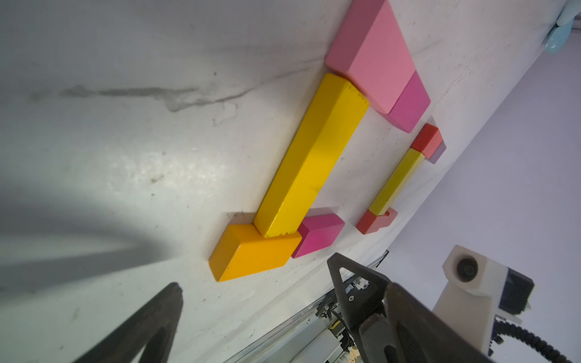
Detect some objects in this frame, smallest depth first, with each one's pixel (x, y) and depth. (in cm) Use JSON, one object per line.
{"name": "pink block", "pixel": [369, 49], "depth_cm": 8.9}
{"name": "yellow block", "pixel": [337, 107], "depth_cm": 9.8}
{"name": "yellow block", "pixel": [241, 250], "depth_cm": 11.3}
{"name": "pink block", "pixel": [409, 108], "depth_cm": 14.8}
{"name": "pink block", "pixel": [318, 233], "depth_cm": 16.8}
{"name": "orange block", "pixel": [428, 139], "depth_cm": 23.5}
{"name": "yellow block", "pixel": [407, 167], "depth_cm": 25.0}
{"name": "red block", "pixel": [369, 223], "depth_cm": 27.5}

